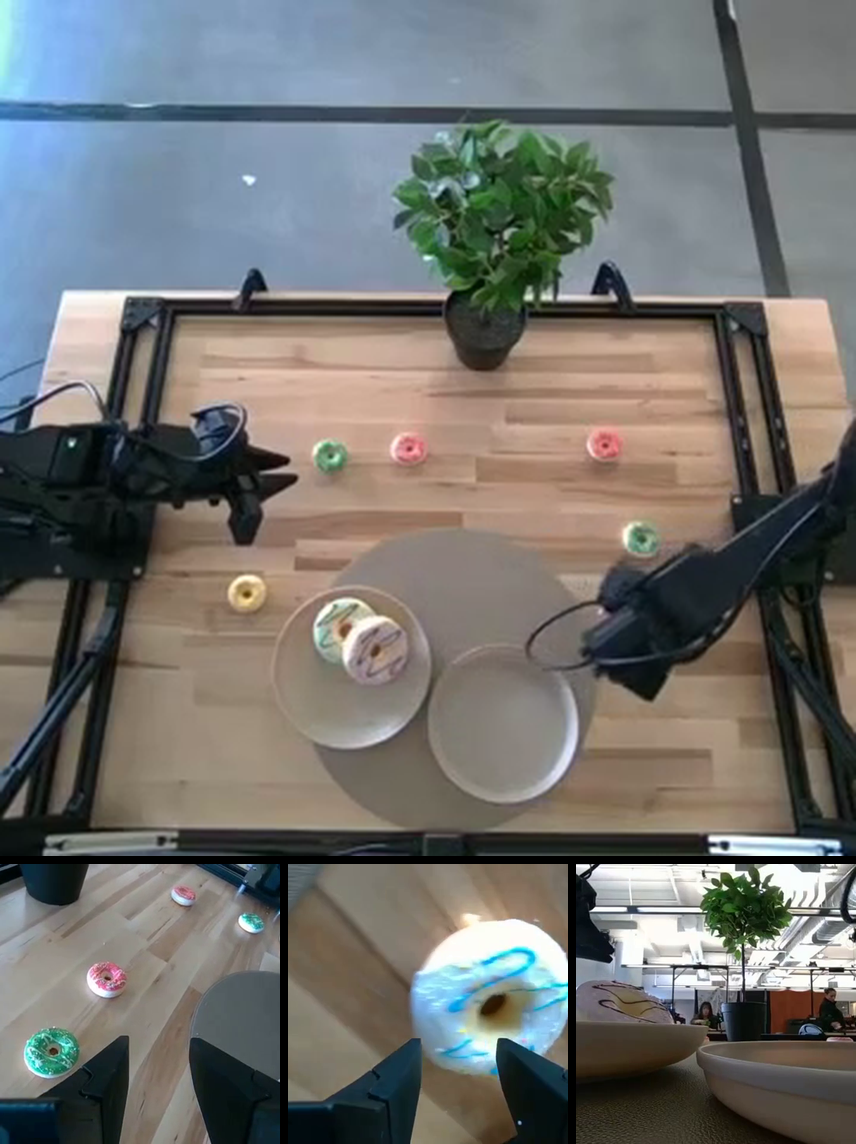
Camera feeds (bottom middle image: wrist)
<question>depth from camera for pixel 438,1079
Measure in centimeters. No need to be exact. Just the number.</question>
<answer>17</answer>
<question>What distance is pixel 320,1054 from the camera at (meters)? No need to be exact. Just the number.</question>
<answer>0.16</answer>
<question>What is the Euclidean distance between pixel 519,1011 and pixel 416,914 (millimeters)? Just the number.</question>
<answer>68</answer>
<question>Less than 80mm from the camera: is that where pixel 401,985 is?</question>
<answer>no</answer>
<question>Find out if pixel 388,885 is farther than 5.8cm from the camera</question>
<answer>yes</answer>
